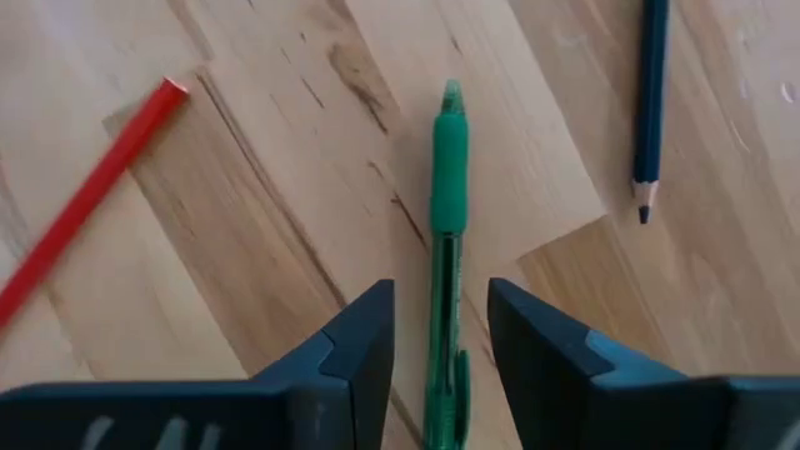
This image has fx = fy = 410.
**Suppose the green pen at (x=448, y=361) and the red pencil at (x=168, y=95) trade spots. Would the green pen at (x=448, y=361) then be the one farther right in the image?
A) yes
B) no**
B)

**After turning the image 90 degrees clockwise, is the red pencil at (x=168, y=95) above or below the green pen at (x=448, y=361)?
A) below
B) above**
B)

